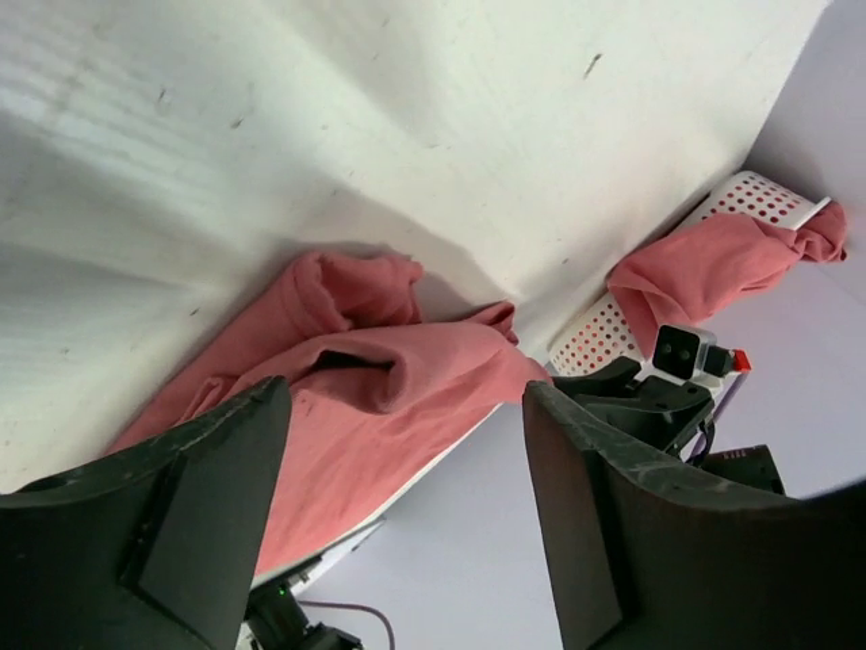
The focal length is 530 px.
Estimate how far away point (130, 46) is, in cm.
9.0
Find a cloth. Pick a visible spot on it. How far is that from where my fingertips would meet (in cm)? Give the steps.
Where the fingertips would meet: pixel (403, 390), depth: about 14.9 cm
Cloth: pixel (678, 280), depth: about 52.2 cm
Ahead = object depth - fingertip depth = 52.2 - 14.9 = 37.3 cm
Right of the fingertips: about 25.8 cm
Down from the fingertips: about -6.5 cm
Straight-line distance = sqrt(ahead^2 + right^2 + down^2) = sqrt(37.3^2 + 25.8^2 + (-6.5)^2) = 45.8 cm
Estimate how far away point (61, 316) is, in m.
0.12
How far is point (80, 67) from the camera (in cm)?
8.7
